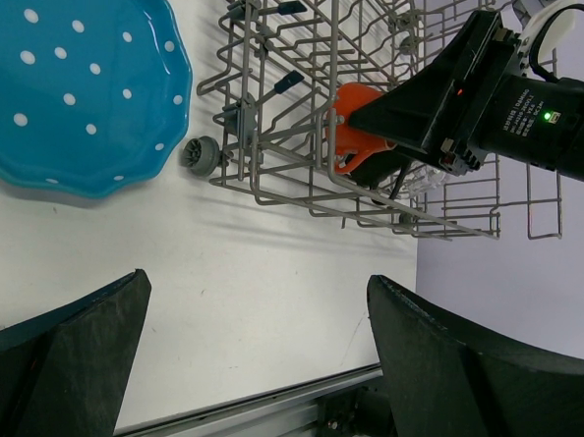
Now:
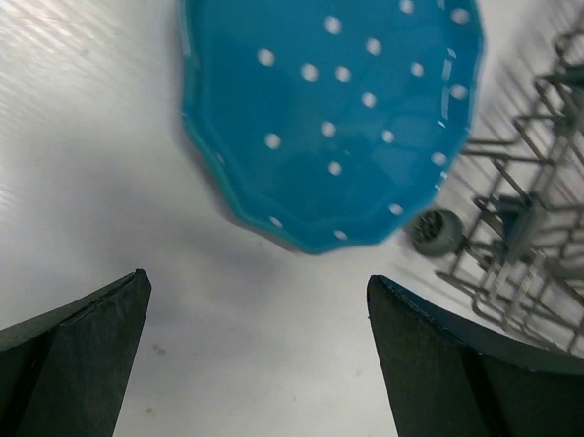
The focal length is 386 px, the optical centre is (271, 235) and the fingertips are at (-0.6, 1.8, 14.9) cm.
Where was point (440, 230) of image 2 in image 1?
[201, 151]
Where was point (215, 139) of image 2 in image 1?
out of view
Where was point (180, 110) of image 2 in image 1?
out of view
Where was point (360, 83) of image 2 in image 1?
[80, 57]
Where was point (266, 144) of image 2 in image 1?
[16, 123]
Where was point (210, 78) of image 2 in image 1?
out of view
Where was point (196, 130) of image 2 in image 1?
out of view
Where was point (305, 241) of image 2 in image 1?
[89, 190]
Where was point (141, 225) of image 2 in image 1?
out of view
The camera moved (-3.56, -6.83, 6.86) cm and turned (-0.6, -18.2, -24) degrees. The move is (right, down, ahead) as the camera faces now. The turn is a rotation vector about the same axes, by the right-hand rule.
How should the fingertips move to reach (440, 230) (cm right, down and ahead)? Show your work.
Same point in image 1: (201, 151)
Lens distortion: small
Corrected for the turn = (201, 151) rotated by (0.6, 18.2, 24) degrees = (363, 150)
Disparity in y = 150 - 230 = -80 px
Pixels from centre = 150 - 235 = -85 px
Depth = (focal length * move down - pixels from centre * move ahead) / disparity = (386 * (-6.83) - (-85) * 6.86) / (-80) = (-2636.38 - (-583.1)) / (-80) = -2053.28 / (-80) = 25.7 cm
Right of the camera = (x - centre x) * depth / focal length = (440 - 271) * 25.7 / 386 = 11.3 cm
Down from the camera = (y - centre y) * depth / focal length = (230 - 235) * 25.7 / 386 = -0.3 cm
From the fingertips = (right, down, depth) - fingertips = (11.3, -0.3, 25.7) - (-0.6, 1.8, 14.9) = (11.9, -2.1, 10.8) cm
Between the fingers? no
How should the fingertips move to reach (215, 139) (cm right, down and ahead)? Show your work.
Same point in image 1: out of view, so can't triangulate
Estimated depth ≈ 18.8 cm
Right of the camera = (x - centre x) * depth / focal length = (215 - 271) * 18.8 / 386 = -2.7 cm
Down from the camera = (y - centre y) * depth / focal length = (139 - 235) * 18.8 / 386 = -4.7 cm
From the fingertips = (right, down, depth) - fingertips = (-2.7, -4.7, 18.8) - (-0.6, 1.8, 14.9) = (-2.1, -6.5, 3.9) cm
Between the fingers? no
